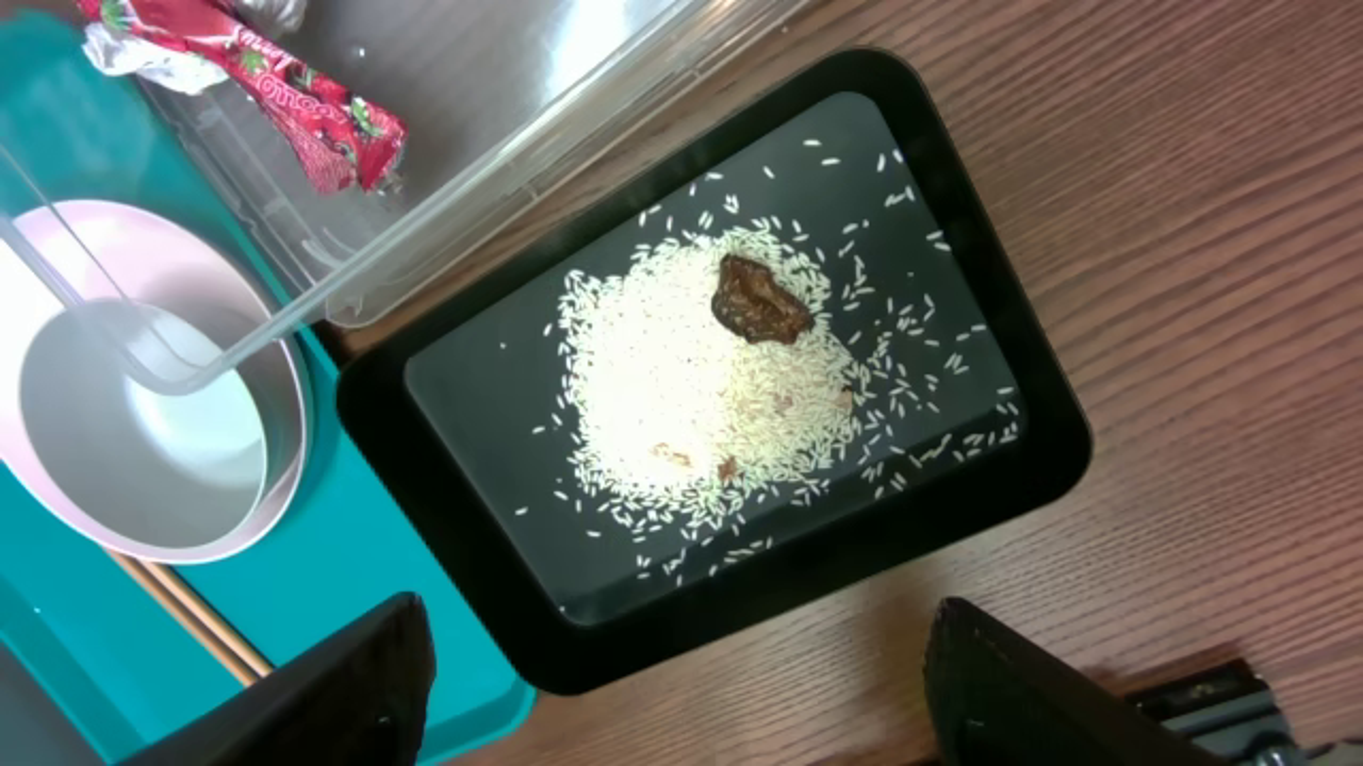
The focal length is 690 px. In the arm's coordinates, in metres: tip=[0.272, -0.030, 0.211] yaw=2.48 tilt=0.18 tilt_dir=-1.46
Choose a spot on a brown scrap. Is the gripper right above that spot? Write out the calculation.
Brown scrap: pixel (759, 311)
Spot straight below the gripper: (741, 327)
Offset right in the picture ≈ 0.007 m
Offset up in the picture ≈ 0.008 m
Picture right, in the arm's axes = (cos(yaw), sin(yaw)) = (cos(2.48), sin(2.48)) = (-0.789, 0.614)
Picture up, in the arm's axes = (-sin(yaw), cos(yaw)) = (-0.614, -0.789)
Move = offset right × picture right + offset up × picture up = 0.007 × (-0.789, 0.614) + 0.008 × (-0.614, -0.789) = (-0.010, -0.002) m
New position = tip + move = (0.272, -0.030) + (-0.010, -0.002) = (0.262, -0.032) m
Distance to move = √((-0.010)² + (-0.002)²) = 0.010 m
Lined up (within 0.02 m)? 0.010 < 0.02, so yes
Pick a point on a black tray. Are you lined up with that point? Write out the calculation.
Black tray: pixel (448, 394)
Spot straight below the gripper: (741, 327)
Offset right in the picture ≈ -0.142 m
Offset up in the picture ≈ -0.044 m
Picture right, in the arm's axes = (cos(yaw), sin(yaw)) = (cos(2.48), sin(2.48)) = (-0.789, 0.614)
Picture up, in the arm's axes = (-sin(yaw), cos(yaw)) = (-0.614, -0.789)
Move = offset right × picture right + offset up × picture up = -0.142 × (-0.789, 0.614) + (-0.044) × (-0.614, -0.789) = (0.139, -0.052) m
New position = tip + move = (0.272, -0.030) + (0.139, -0.052) = (0.411, -0.082) m
Distance to move = √(0.139² + (-0.052)²) = 0.148 m
Lined up (within 0.02 m)? 0.148 ≥ 0.02, so no
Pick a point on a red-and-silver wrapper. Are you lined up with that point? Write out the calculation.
Red-and-silver wrapper: pixel (348, 137)
Spot straight below the gripper: (741, 327)
Offset right in the picture ≈ -0.147 m
Offset up in the picture ≈ 0.073 m
Picture right, in the arm's axes = (cos(yaw), sin(yaw)) = (cos(2.48), sin(2.48)) = (-0.789, 0.614)
Picture up, in the arm's axes = (-sin(yaw), cos(yaw)) = (-0.614, -0.789)
Move = offset right × picture right + offset up × picture up = -0.147 × (-0.789, 0.614) + 0.073 × (-0.614, -0.789) = (0.071, -0.148) m
New position = tip + move = (0.272, -0.030) + (0.071, -0.148) = (0.343, -0.178) m
Distance to move = √(0.071² + (-0.148)²) = 0.164 m
Lined up (within 0.02 m)? 0.164 ≥ 0.02, so no
